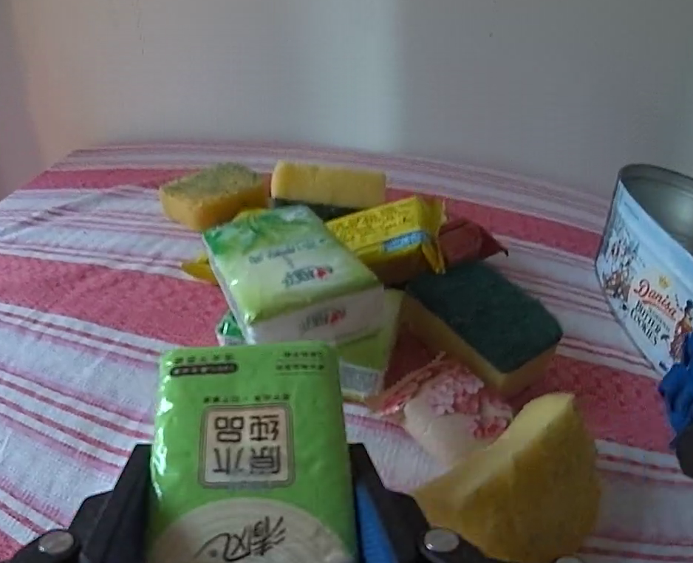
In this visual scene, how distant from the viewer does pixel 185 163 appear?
39.9cm

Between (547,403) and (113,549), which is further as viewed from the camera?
(547,403)

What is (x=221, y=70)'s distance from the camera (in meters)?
0.420

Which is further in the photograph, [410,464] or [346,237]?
[346,237]

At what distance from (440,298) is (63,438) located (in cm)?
17.0

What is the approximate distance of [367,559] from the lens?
8.4 centimetres

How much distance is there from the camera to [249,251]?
0.555 ft

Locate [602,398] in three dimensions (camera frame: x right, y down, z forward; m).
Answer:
(0.126, 0.050, 0.189)

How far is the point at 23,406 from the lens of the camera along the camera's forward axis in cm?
15.8

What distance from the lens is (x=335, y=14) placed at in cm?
37.3

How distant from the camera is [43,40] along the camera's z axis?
1.330 ft

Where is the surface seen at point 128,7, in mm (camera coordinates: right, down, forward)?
(-211, -307, 383)

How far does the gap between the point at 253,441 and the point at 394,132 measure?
0.388 meters

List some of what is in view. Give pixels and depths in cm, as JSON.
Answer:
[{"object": "green tissue pack", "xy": [252, 463], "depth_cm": 9.4}, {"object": "yellow sponge", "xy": [519, 497], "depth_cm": 11.0}]

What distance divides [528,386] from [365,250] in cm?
10.0

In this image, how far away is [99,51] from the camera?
41.5 centimetres

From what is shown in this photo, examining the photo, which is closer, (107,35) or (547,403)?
(547,403)

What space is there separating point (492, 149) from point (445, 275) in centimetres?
26.7
